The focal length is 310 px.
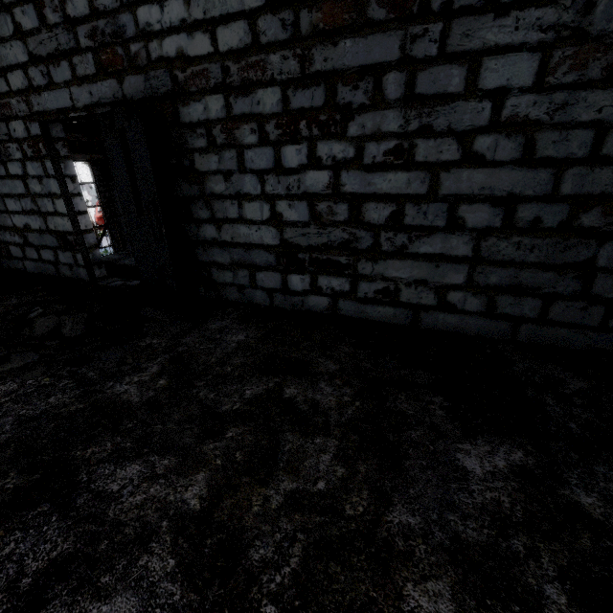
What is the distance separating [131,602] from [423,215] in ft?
9.94

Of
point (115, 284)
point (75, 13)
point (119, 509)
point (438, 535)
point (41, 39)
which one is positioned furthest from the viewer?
point (115, 284)

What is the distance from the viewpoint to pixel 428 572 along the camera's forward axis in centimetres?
128

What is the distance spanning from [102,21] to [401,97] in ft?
10.4

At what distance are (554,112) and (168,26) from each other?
3390mm

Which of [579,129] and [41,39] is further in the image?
[41,39]

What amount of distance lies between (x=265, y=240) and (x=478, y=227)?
6.80 feet

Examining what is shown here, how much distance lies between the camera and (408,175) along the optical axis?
8.68ft

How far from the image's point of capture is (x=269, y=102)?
2.83 meters

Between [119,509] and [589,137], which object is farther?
[589,137]

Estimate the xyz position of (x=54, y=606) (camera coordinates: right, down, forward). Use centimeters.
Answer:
(-99, 118, 120)

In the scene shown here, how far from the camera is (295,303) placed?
11.7 ft

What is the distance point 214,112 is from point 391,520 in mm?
3607

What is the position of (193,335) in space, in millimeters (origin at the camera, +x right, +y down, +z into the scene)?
(-1166, 303, 3176)

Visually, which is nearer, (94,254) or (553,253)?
(553,253)

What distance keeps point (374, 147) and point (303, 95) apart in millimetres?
785

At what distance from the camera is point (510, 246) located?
8.44 ft

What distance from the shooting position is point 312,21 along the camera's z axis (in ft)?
8.10

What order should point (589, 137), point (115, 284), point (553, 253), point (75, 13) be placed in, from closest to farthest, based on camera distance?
1. point (589, 137)
2. point (553, 253)
3. point (75, 13)
4. point (115, 284)

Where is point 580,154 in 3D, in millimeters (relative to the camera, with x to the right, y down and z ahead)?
(1965, -1087, 2195)

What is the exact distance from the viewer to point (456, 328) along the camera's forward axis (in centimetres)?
300

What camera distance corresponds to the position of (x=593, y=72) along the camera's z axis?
6.63 ft

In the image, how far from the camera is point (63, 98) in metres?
3.65
